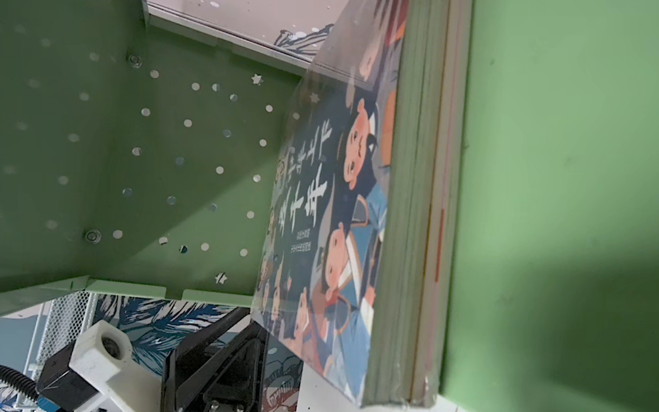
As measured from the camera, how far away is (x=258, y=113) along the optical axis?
368 millimetres

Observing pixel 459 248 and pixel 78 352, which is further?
pixel 78 352

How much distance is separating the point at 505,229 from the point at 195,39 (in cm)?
31.6

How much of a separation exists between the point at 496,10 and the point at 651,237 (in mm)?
89

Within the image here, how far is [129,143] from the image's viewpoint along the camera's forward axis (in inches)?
13.29

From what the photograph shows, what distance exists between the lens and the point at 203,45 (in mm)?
358

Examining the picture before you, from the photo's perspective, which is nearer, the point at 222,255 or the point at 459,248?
the point at 459,248

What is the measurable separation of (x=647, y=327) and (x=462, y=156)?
77 millimetres

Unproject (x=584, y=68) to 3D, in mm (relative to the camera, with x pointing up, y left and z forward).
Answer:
(30, -59, 86)

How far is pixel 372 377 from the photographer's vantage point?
4.66 inches

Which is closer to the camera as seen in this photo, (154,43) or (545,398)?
(545,398)

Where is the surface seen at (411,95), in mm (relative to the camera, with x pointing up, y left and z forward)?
(34, -28, 132)

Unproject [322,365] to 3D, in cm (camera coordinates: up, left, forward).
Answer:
(-5.4, 0.1, 15.1)

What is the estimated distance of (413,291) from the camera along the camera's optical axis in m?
0.125

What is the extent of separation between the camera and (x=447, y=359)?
126 millimetres

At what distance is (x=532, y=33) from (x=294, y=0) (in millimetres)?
576

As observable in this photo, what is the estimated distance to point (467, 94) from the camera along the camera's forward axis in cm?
13.8

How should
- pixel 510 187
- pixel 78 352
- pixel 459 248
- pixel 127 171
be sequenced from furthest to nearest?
pixel 127 171 → pixel 78 352 → pixel 459 248 → pixel 510 187

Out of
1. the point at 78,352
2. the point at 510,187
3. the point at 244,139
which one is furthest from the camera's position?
the point at 244,139

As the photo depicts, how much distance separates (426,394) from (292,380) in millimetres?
704

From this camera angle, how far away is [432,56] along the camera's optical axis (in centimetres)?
13.6

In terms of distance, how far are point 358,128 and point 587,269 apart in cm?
9.9

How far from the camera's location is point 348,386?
0.128m
